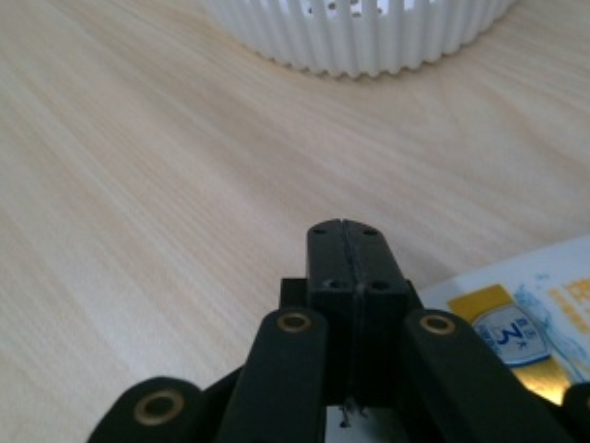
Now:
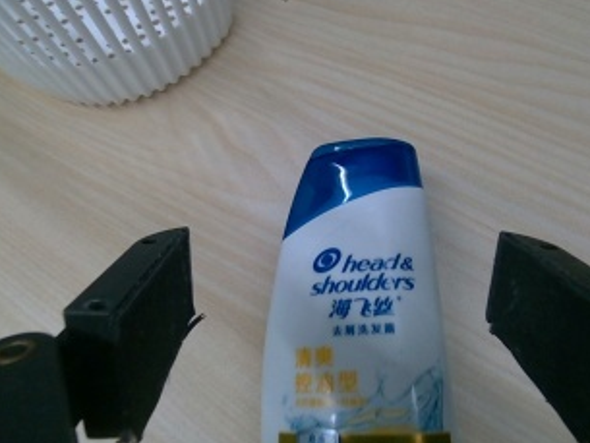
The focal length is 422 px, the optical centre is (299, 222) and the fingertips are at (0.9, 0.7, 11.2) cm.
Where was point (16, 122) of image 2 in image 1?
[233, 94]
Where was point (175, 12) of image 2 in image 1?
out of view
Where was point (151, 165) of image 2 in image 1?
[419, 160]
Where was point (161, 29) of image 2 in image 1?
out of view
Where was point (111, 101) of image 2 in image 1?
[362, 72]
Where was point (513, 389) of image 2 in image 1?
out of view
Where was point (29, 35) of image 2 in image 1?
out of view
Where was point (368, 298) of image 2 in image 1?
out of view
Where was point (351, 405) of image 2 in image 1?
out of view
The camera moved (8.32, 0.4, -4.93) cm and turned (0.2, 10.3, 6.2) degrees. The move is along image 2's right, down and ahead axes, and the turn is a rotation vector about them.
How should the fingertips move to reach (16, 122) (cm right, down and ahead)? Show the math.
Match in image 1: (233, 94)
Lens distortion: small
Without the rotation = (233, 94) rotated by (-0.2, -10.3, -6.2) degrees = (138, 102)
Shift in x = 138 - 16 = 122 px
Pixels from centre = 138 - 299 = -161 px
Depth = (focal length * move right - pixels from centre * move ahead) / shift = (422 * 8.32 - (-161) * (-4.93)) / 122 = (3511.04 - 793.73) / 122 = 2717.31 / 122 = 22.3 cm
Right of the camera = (x - centre x) * depth / focal length = (16 - 299) * 22.3 / 422 = -15.0 cm
Down from the camera = (y - centre y) * depth / focal length = (122 - 222) * 22.3 / 422 = -5.3 cm
Offset = (right, down, depth) - fingertips = (-15.0, -5.3, 22.3) - (0.9, 0.7, 11.2) = (-15.9, -6.0, 11.1) cm
Between the fingers? no
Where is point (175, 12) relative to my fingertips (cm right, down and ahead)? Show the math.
Match in image 1: out of view, so can't triangulate
Estimated depth ≈ 18.1 cm
Right of the camera = (x - centre x) * depth / focal length = (175 - 299) * 18.1 / 422 = -5.3 cm
Down from the camera = (y - centre y) * depth / focal length = (12 - 222) * 18.1 / 422 = -9.0 cm
Offset = (right, down, depth) - fingertips = (-5.3, -9.0, 18.1) - (0.9, 0.7, 11.2) = (-6.2, -9.7, 6.9) cm
Between the fingers? no
